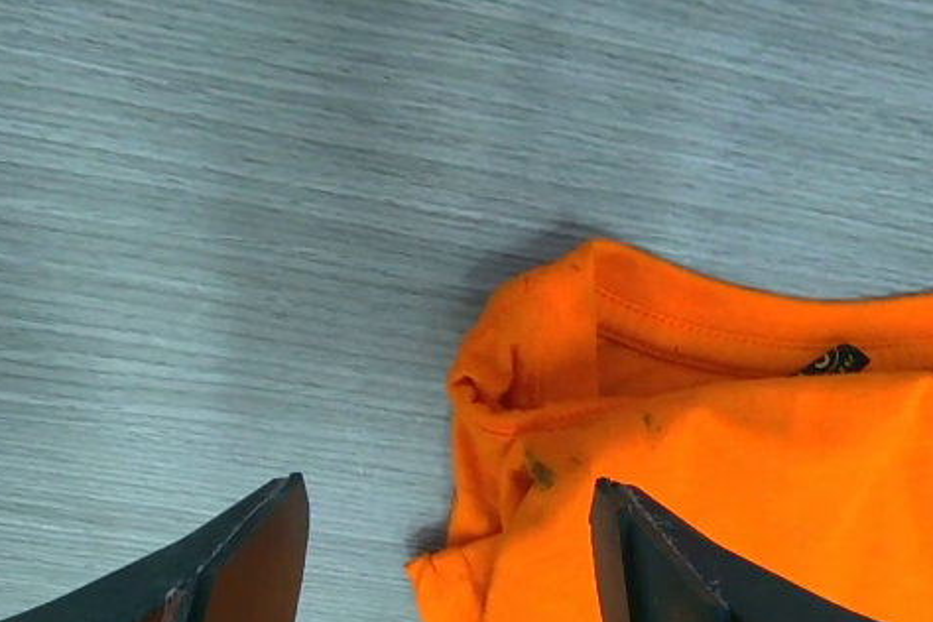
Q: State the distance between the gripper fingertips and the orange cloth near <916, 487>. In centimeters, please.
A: 12.7
